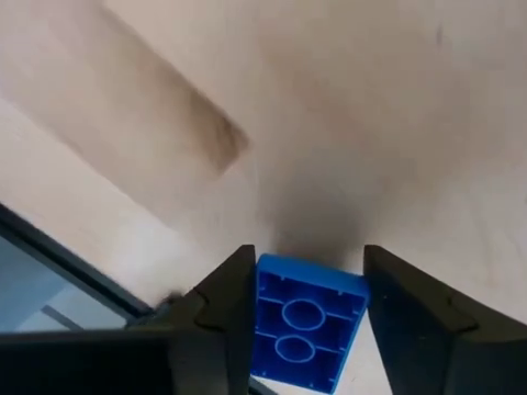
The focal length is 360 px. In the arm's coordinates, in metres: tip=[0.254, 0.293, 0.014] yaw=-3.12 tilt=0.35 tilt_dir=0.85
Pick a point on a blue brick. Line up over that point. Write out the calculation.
Blue brick: pixel (303, 322)
Spot straight below the gripper: (312, 260)
Error right in the picture ≈ 0.001 m
Error up in the picture ≈ -0.010 m
Picture right, in the arm's axes = (cos(yaw), sin(yaw)) = (cos(-3.12), sin(-3.12)) = (-1.000, -0.022)
Picture up, in the arm's axes = (-sin(yaw), cos(yaw)) = (0.022, -1.000)
Move = error right * picture right + error up * picture up = 0.001 * (-1.000, -0.022) + (-0.010) * (0.022, -1.000) = (-0.001, 0.010) m
New position = tip + move = (0.254, 0.293) + (-0.001, 0.010) = (0.253, 0.303) m
Distance to move = sqrt((-0.001)^2 + 0.010^2) = 0.010 m
Lined up to begin with (within 0.02 m)? 0.010 < 0.02, so yes
